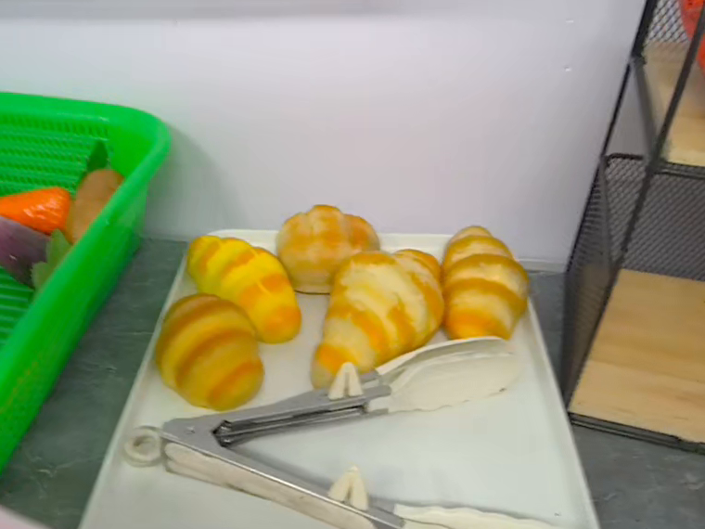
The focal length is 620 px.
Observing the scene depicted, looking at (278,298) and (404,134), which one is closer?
(278,298)

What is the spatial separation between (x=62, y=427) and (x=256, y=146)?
27.8cm

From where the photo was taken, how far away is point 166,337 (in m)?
0.390

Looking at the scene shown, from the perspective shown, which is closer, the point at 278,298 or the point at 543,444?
the point at 543,444

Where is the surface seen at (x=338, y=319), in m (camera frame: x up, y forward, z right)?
(-0.036, 0.418, -0.012)

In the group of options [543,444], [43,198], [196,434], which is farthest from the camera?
[43,198]

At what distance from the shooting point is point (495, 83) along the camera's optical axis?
51.0 centimetres

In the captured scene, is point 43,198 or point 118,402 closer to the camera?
point 118,402

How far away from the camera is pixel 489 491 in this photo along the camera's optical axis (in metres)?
0.352

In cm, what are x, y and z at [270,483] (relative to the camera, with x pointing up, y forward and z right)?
(-10.8, 31.4, -4.3)

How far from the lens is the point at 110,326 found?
17.91 inches

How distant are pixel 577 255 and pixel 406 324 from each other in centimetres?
15.7

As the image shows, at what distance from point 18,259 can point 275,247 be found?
202 mm

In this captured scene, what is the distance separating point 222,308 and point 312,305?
9.4 centimetres

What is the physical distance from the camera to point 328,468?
35.5 cm

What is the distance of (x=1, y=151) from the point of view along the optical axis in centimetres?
54.5

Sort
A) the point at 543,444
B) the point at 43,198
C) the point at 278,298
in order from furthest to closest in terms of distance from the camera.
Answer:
the point at 43,198 → the point at 278,298 → the point at 543,444

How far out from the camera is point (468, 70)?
0.508m

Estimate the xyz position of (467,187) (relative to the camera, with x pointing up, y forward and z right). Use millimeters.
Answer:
(56, 548, 89)

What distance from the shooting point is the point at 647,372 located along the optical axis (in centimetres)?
42.3

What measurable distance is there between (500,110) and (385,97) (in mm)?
88

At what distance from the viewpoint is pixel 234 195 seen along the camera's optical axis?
0.571 metres

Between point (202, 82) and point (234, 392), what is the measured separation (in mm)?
264
